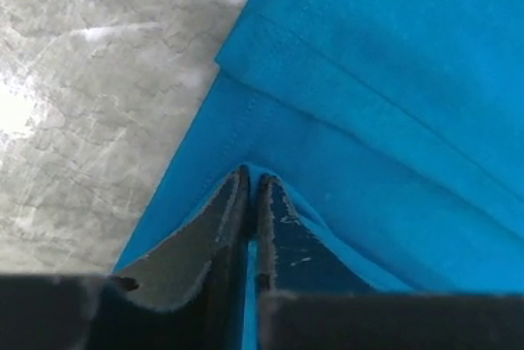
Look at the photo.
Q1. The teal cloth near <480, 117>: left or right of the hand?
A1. Right.

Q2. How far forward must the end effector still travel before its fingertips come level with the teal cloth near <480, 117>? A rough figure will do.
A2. 0.04 m.

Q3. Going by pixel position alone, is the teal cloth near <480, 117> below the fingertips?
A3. No.

